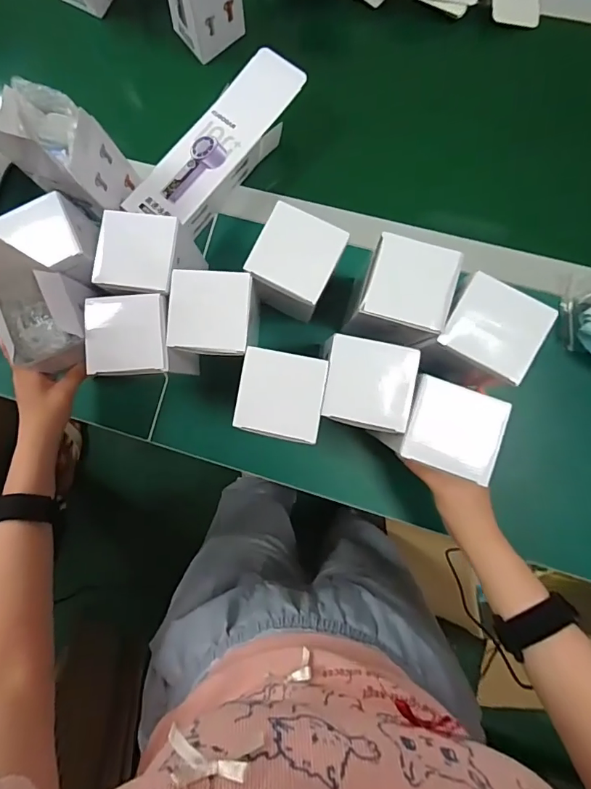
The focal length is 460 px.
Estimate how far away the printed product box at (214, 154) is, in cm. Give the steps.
Edge pixels: (293, 64), (158, 215)
True size ≈ 24.3 cm
Size in pixels = √((293 − 158)² + (215 − 64)²) = 203 px
Depth = focal length × true size / size in pixels = 460 × 24.3 / 203 = 55.1 cm
